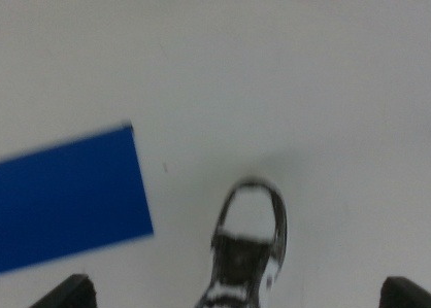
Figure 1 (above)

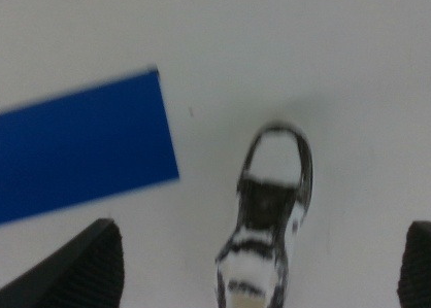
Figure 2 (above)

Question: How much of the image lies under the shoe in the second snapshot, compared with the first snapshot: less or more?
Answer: more

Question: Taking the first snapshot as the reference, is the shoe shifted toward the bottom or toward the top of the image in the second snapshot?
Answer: toward the top

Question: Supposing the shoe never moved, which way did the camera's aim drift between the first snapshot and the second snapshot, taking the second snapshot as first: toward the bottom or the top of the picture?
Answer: the top

